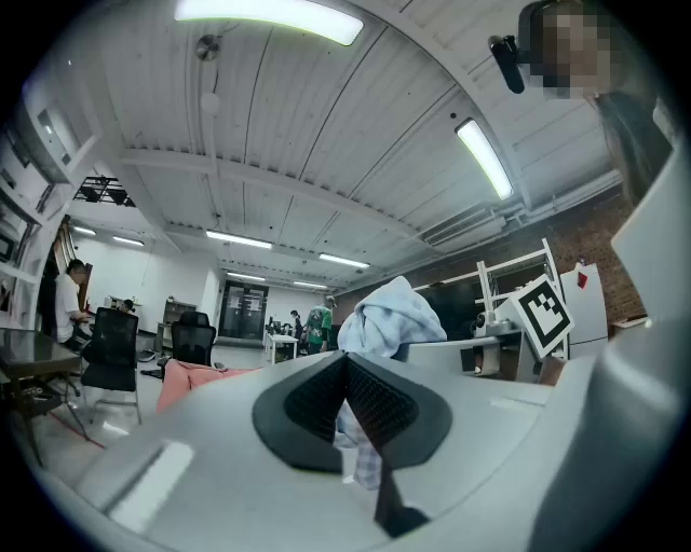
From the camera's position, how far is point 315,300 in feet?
17.226

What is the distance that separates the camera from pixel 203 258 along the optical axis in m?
3.616

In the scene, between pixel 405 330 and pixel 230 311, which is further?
pixel 230 311

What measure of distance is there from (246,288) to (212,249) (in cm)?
176.8

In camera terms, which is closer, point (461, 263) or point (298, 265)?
point (461, 263)

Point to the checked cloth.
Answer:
[364, 454]

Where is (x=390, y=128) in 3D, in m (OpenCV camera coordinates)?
(0.473, -1.513, 1.339)

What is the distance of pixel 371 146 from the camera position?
5.104 feet

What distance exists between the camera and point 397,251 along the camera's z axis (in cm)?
390.3

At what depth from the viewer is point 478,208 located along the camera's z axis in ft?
6.931

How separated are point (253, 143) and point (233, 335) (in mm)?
5335

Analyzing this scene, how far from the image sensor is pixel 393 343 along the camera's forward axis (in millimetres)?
139

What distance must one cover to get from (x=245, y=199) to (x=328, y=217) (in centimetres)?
142.9

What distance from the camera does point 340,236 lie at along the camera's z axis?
3.368m

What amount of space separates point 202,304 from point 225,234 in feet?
7.773

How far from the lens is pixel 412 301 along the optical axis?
158mm

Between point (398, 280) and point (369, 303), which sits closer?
point (369, 303)

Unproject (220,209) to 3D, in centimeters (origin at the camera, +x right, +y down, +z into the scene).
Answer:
(-222.4, -115.0, 241.0)
